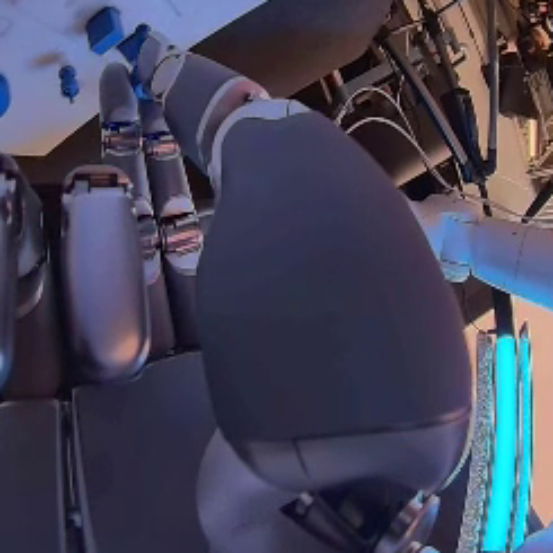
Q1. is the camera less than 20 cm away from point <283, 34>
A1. No

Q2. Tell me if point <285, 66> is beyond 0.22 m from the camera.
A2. Yes

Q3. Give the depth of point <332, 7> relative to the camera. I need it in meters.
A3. 0.320 m

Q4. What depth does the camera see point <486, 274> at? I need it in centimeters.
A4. 46.7 cm

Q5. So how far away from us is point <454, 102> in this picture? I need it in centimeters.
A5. 66.9 cm

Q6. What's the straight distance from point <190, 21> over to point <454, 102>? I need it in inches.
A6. 28.9 in

